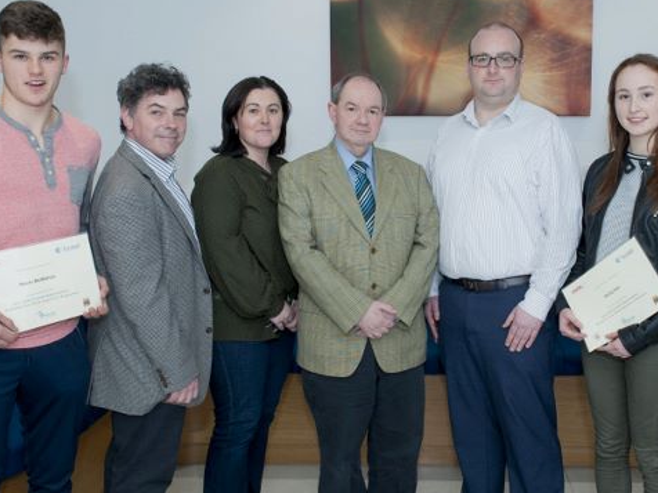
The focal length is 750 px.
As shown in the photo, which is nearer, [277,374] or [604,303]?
[604,303]

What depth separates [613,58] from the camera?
3.83 meters

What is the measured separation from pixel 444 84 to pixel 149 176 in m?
2.19

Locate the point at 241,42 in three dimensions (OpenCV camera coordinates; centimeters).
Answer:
(-47, -110, 409)

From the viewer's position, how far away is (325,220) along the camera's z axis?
2306 millimetres

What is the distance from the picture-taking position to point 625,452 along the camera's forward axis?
2.17 meters

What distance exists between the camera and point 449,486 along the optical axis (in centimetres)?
318

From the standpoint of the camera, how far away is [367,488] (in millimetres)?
2652

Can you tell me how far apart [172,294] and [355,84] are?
84 cm

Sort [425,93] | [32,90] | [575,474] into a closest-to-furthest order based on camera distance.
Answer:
[32,90]
[575,474]
[425,93]

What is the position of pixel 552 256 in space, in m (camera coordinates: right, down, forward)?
(0.68, 0.03, 2.21)

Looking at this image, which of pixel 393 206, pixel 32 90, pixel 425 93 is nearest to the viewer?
pixel 32 90

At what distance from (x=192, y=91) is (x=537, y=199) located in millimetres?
2421

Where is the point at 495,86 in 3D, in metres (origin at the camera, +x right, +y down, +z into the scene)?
(0.51, -0.49, 2.26)

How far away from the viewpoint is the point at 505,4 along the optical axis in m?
3.82

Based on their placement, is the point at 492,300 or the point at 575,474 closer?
the point at 492,300

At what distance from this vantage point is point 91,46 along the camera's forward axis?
164 inches

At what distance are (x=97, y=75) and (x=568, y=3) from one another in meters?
2.55

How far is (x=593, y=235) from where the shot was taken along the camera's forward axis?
2153mm

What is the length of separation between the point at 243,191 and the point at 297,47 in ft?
6.17

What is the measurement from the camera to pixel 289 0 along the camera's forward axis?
4.02 meters

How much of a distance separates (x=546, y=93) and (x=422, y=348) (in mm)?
2010

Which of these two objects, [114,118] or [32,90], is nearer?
[32,90]
